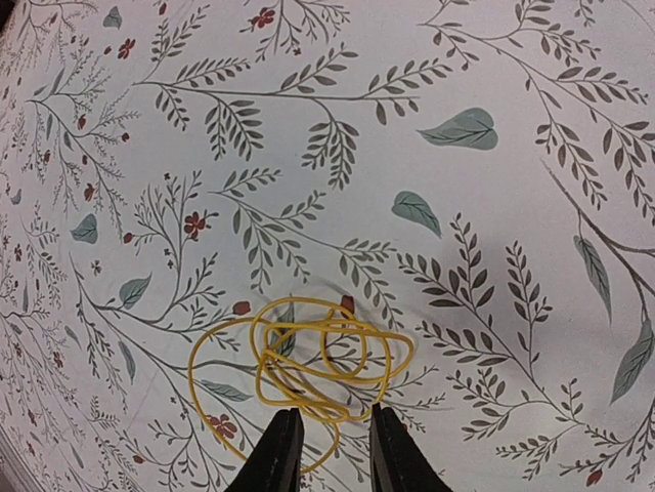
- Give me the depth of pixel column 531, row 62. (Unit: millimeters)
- 120 millimeters
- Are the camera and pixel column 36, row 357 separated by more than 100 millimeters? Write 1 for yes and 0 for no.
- 1
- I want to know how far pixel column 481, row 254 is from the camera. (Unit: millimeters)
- 129 millimeters
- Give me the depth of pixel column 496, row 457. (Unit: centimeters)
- 12.5 centimeters
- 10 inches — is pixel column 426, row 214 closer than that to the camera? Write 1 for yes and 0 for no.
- 1
